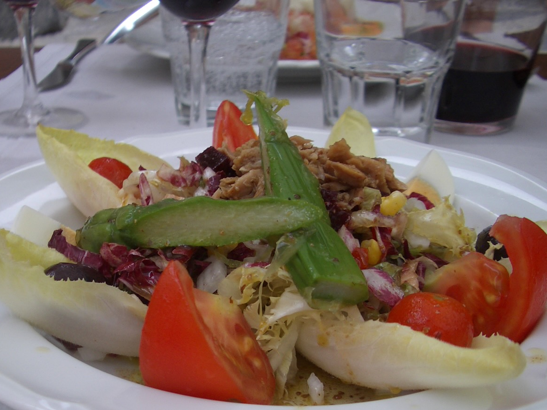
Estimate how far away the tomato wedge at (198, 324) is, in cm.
21.2
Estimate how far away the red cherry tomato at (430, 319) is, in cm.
20.8
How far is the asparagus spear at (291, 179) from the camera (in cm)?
24.6
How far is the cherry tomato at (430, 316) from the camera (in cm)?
20.8
